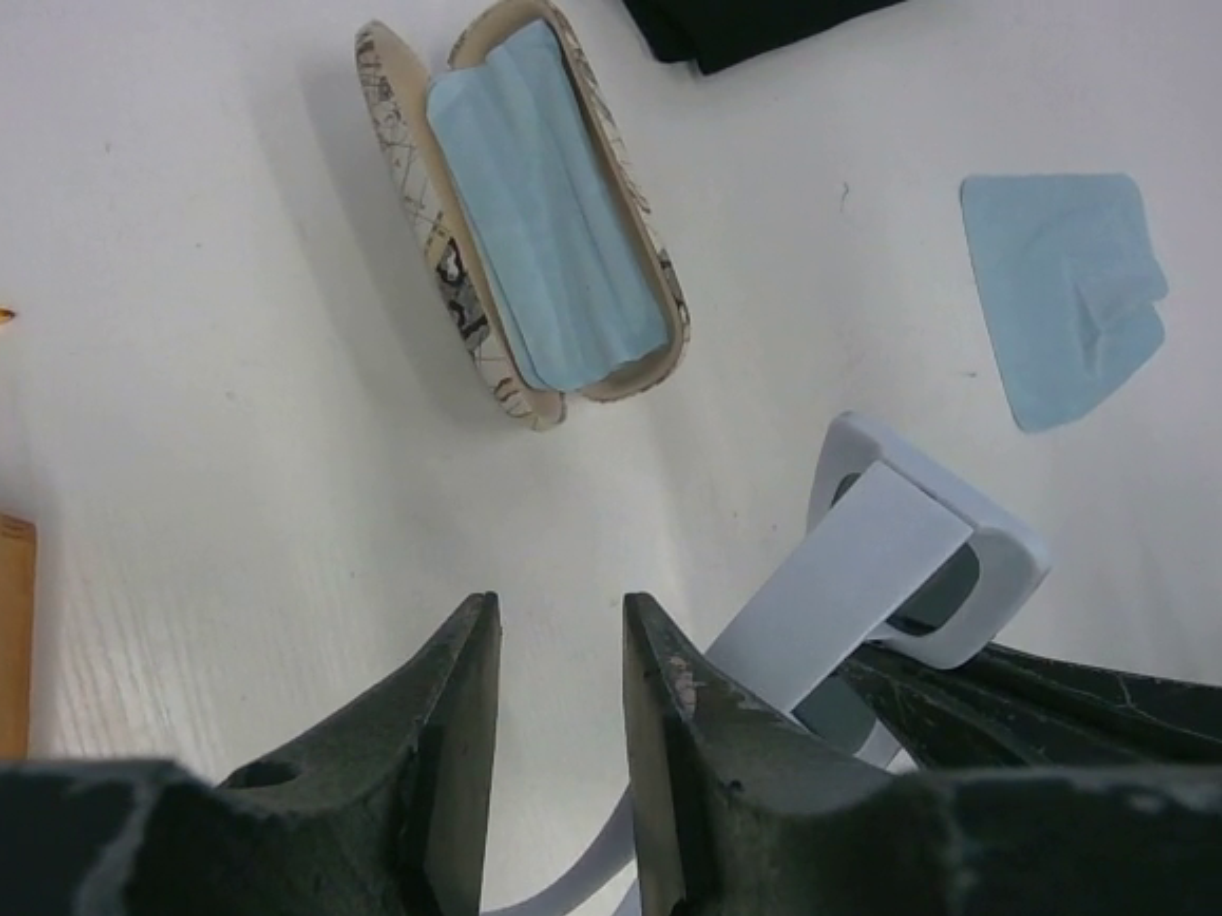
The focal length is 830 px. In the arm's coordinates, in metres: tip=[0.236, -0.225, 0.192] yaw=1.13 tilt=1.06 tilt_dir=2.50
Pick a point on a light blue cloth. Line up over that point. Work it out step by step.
Light blue cloth: at (1071, 279)
Going straight down, the gripper lands at: (410, 618)
Error right in the picture ≈ 0.354 m
Error up in the picture ≈ 0.181 m
Picture right, in the arm's axes = (cos(yaw), sin(yaw)) = (cos(1.13), sin(1.13)) = (0.427, 0.904)
Picture up, in the arm's axes = (-sin(yaw), cos(yaw)) = (-0.904, 0.427)
Move = error right × picture right + error up × picture up = 0.354 × (0.427, 0.904) + 0.181 × (-0.904, 0.427) = (-0.012, 0.397) m
New position = tip + move = (0.236, -0.225) + (-0.012, 0.397) = (0.224, 0.172) m
Length of the move = √((-0.012)² + 0.397²) = 0.397 m
Already lined up (within 0.02 m)? 0.397 ≥ 0.02, so no
